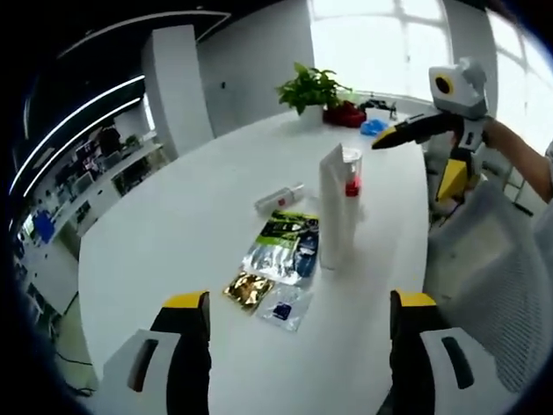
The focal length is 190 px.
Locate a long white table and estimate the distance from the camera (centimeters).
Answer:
(170, 235), 40.4 centimeters

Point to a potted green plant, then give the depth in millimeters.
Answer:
(313,88), 841 millimeters

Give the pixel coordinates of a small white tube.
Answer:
[278,199]

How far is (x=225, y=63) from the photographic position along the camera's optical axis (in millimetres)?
2323

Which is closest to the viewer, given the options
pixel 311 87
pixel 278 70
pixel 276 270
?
pixel 276 270

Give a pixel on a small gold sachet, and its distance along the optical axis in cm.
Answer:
(247, 289), 26.1 cm

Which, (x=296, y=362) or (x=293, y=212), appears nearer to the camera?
(x=296, y=362)

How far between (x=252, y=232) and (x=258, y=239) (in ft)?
0.093

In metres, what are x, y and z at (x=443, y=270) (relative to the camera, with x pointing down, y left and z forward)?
(0.102, -0.270, 0.199)

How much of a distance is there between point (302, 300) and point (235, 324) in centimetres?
10.3

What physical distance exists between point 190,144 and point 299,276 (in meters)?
2.809

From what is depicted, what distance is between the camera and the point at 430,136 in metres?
0.186

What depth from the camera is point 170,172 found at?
2.613 ft

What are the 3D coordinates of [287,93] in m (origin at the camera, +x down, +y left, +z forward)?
(-0.633, -0.044, 0.896)

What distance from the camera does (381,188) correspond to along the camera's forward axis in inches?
15.94

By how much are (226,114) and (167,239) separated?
10.306ft

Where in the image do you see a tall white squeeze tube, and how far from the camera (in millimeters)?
[332, 207], 170 millimeters

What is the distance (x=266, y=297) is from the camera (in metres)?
0.246

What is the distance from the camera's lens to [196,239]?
0.376m

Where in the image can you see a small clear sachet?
[283,305]

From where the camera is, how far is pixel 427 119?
6.72 inches

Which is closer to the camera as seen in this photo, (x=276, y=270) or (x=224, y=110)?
(x=276, y=270)

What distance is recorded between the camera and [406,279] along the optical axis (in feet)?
0.705
